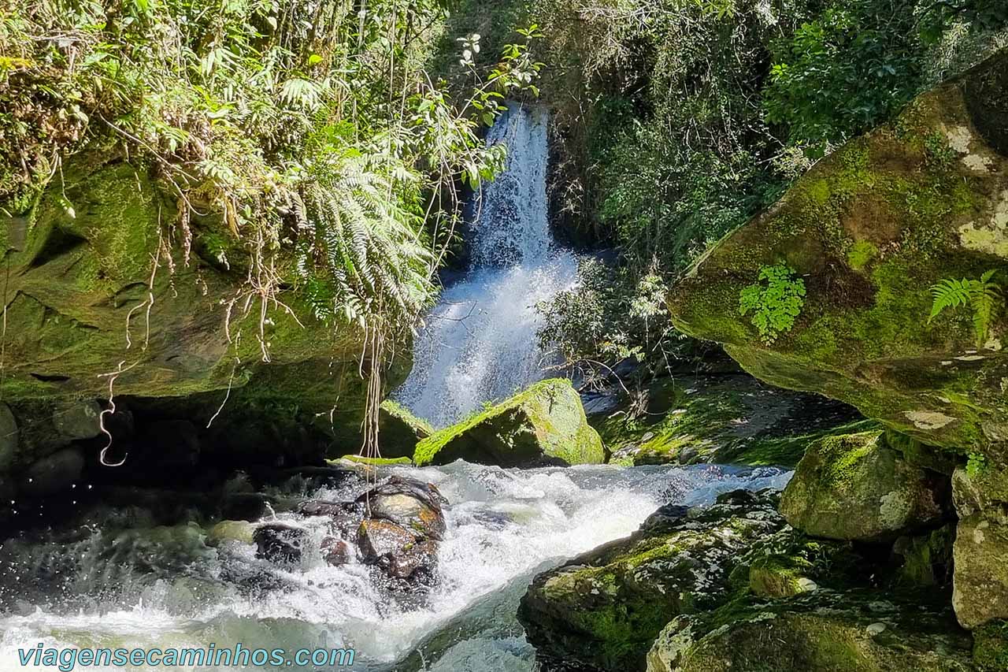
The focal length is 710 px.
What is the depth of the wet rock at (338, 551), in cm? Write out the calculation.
Endpoints: (320, 551), (352, 551)
Real size ≈ 28.9 cm
Apparent size = 352 − 320 = 32 px
Distance = focal length × real size ÷ apparent size = 710 × 28.9 ÷ 32 = 641.2 cm
